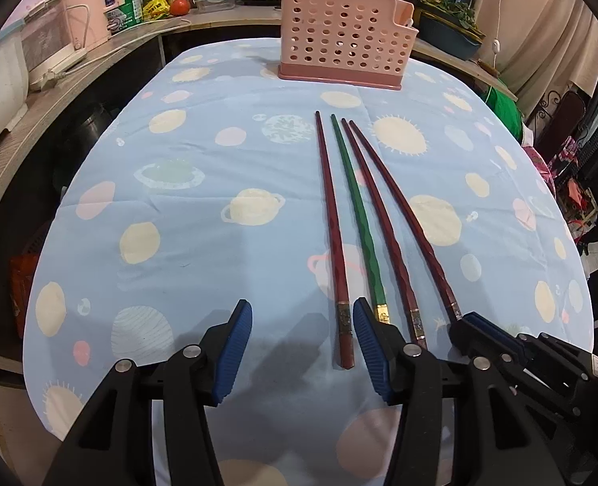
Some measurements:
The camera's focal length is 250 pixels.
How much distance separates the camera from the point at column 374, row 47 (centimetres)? Somewhere near 23.6 centimetres.
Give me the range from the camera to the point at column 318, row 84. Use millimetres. 275 millimetres, roughly.
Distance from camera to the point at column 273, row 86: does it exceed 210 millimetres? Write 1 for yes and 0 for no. 1
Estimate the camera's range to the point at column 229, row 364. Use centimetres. About 8.0 centimetres.
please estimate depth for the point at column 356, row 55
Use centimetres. It's 24.9 centimetres away.
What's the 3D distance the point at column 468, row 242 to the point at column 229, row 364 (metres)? ~0.199 metres
